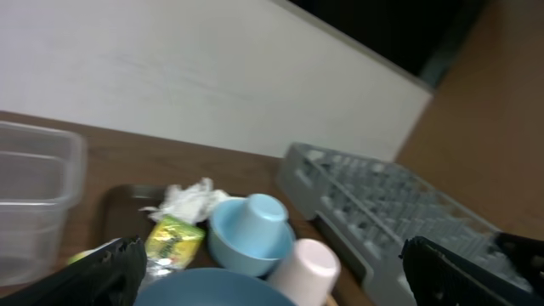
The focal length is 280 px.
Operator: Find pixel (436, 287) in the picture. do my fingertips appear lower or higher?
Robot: The fingertips are higher in the picture.
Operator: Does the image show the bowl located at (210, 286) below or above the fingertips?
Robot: The bowl located at (210, 286) appears below the fingertips in the image.
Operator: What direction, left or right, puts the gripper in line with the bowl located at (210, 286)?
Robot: Left.
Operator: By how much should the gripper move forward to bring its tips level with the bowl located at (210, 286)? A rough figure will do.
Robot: 12 centimeters from the fingertips.
